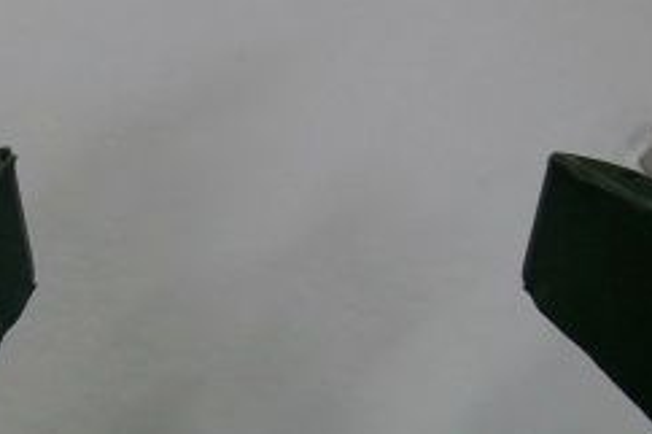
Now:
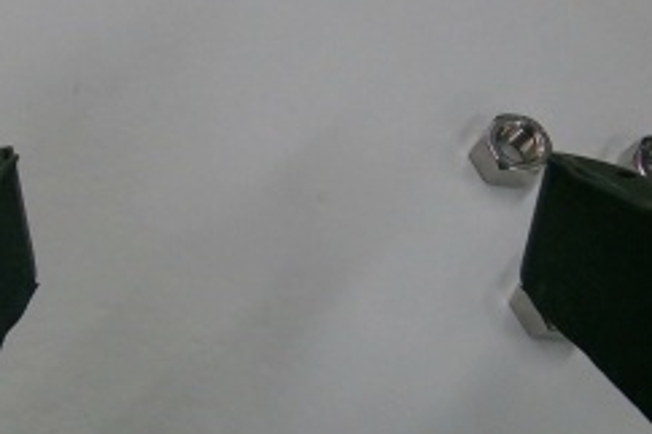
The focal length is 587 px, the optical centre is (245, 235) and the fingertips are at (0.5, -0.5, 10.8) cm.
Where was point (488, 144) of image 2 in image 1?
out of view
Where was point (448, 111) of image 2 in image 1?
[615, 118]
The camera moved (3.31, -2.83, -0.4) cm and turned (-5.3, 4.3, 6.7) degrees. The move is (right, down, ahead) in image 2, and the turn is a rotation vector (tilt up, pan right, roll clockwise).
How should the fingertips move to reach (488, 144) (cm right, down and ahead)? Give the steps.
Match in image 1: out of view, so can't triangulate
Depth: about 18.6 cm
Right of the camera = (x - centre x) * depth / focal length = (488 - 245) * 18.6 / 587 = 7.7 cm
Down from the camera = (y - centre y) * depth / focal length = (144 - 235) * 18.6 / 587 = -2.9 cm
Offset = (right, down, depth) - fingertips = (7.7, -2.9, 18.6) - (0.5, -0.5, 10.8) = (7.2, -2.4, 7.8) cm
Would the fingertips close on that exact spot? no
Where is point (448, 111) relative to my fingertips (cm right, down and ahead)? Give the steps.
Match in image 1: (615, 118)
Lens distortion: small
Without the rotation = (615, 118) rotated by (5.3, -4.3, -6.7) degrees = (546, 27)
Parallax in x = 546 - 448 = 98 px
Pixels from centre = 546 - 245 = 301 px
Depth = (focal length * move right - pixels from centre * move ahead) / parallax = (587 * 3.31 - 301 * (-0.4)) / 98 = (1942.97 - (-120.4)) / 98 = 2063.37 / 98 = 21.1 cm
Right of the camera = (x - centre x) * depth / focal length = (448 - 245) * 21.1 / 587 = 7.3 cm
Down from the camera = (y - centre y) * depth / focal length = (111 - 235) * 21.1 / 587 = -4.5 cm
Offset = (right, down, depth) - fingertips = (7.3, -4.5, 21.1) - (0.5, -0.5, 10.8) = (6.8, -4.0, 10.3) cm
Would the fingertips close on that exact spot? no
